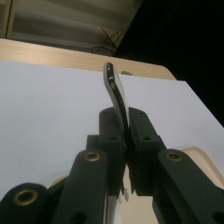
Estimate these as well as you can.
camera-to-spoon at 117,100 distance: 9 cm
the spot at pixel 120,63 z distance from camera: 63 cm
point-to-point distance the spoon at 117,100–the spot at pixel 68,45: 199 cm
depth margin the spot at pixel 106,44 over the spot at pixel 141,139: 217 cm
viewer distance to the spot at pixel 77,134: 34 cm
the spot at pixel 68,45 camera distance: 193 cm
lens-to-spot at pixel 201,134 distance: 54 cm
